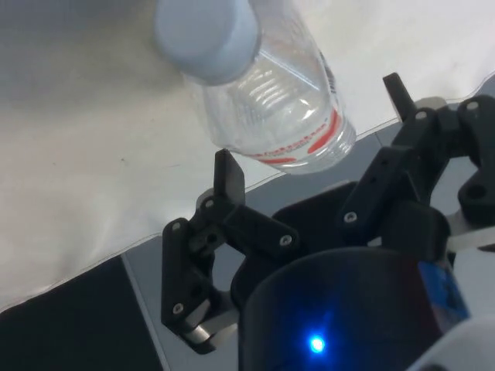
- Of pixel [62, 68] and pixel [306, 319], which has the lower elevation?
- Pixel [62, 68] is lower.
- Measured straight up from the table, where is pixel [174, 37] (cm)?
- Its height is 3.5cm.
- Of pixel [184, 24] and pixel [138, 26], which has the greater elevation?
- Pixel [184, 24] is higher.
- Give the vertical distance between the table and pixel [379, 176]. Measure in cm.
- It's 10.0cm up.
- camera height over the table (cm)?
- The camera is at 11.3cm.
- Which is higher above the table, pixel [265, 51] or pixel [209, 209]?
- Pixel [209, 209] is higher.
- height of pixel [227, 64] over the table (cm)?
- It's 4.6cm up.
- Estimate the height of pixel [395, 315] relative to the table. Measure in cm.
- It's 13.3cm up.
